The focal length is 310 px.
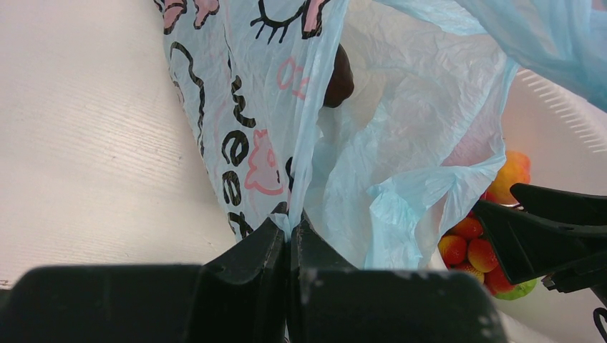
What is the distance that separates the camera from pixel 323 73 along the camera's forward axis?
120 millimetres

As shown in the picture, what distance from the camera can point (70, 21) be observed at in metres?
0.285

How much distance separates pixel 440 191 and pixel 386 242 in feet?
0.189

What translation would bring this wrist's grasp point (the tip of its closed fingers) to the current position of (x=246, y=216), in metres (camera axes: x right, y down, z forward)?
(-0.024, 0.005, 0.017)

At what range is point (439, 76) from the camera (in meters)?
0.252

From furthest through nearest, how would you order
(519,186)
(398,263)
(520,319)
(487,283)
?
(520,319), (487,283), (519,186), (398,263)

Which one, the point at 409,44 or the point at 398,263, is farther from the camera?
the point at 409,44

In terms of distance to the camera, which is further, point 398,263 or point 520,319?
point 520,319

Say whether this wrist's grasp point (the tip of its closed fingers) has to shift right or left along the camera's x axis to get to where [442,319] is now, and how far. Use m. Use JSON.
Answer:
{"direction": "right", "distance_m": 0.019}

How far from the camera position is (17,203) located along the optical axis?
261 millimetres

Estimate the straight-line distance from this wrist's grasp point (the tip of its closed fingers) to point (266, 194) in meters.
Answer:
0.014

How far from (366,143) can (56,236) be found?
29.0cm

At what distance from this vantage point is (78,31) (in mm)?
287

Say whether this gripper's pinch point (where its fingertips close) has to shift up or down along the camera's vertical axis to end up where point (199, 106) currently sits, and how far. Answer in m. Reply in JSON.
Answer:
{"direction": "up", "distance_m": 0.065}

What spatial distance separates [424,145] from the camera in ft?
0.845

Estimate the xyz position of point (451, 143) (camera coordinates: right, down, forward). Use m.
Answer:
(0.119, -0.026, 0.245)

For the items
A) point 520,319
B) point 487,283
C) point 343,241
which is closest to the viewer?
point 343,241

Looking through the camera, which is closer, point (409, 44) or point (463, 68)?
point (463, 68)

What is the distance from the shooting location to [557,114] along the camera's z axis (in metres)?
0.383

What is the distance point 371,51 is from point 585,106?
286 millimetres

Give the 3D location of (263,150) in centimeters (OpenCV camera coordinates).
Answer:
(-1.9, -1.2, 15.3)

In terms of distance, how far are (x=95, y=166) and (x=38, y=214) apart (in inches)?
2.37

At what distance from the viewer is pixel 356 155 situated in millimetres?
286

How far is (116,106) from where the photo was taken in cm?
29.6

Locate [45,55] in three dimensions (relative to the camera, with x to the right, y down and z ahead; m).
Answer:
(-0.231, -0.108, 0.275)

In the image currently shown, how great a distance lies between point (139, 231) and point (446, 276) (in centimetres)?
32.0

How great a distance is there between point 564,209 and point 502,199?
12.8 cm
